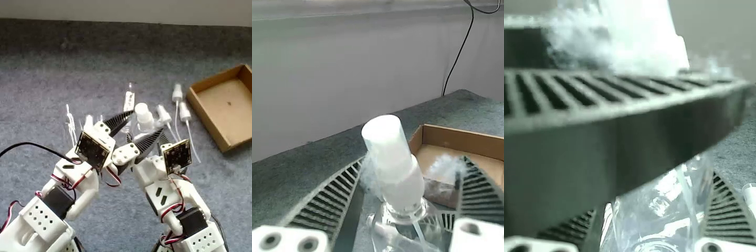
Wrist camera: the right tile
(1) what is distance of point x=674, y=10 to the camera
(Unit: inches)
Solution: Point x=674, y=10 sits about 16.9 in away.
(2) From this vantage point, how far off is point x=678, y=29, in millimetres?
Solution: Depth: 446 mm.
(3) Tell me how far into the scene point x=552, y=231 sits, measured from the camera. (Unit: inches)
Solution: I'd estimate 3.2 in.
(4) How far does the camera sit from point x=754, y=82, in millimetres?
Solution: 424 mm.
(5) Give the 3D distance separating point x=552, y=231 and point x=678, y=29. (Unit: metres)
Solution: Somewhere around 0.440 m.
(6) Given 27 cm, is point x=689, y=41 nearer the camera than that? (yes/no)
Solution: No
